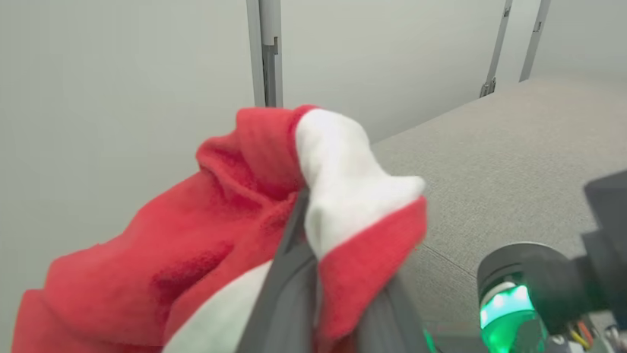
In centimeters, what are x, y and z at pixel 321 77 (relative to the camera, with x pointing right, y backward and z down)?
(1.9, -84.3, -22.6)

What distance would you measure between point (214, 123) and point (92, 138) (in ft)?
0.665

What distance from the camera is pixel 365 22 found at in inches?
34.24

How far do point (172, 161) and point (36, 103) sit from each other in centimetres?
21.7

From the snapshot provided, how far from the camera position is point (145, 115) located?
0.610m

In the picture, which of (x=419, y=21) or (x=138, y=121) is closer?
(x=138, y=121)

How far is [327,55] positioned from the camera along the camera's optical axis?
0.829 metres

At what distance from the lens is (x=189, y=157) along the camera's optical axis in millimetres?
689

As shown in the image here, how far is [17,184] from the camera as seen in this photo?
524mm

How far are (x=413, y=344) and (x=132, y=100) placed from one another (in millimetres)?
620

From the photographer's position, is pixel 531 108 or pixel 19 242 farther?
pixel 531 108

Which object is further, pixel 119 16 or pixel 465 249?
pixel 119 16

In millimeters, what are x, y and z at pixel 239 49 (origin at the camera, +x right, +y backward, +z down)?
(-132, -678, -231)

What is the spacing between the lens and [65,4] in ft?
1.583

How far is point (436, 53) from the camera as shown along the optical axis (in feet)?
3.717

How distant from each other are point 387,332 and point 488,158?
1.904 ft

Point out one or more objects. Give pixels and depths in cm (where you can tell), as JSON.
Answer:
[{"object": "fabric", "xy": [159, 265]}, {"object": "seat", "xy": [539, 167], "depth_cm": 54.1}]

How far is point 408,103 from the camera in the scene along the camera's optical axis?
1141 mm
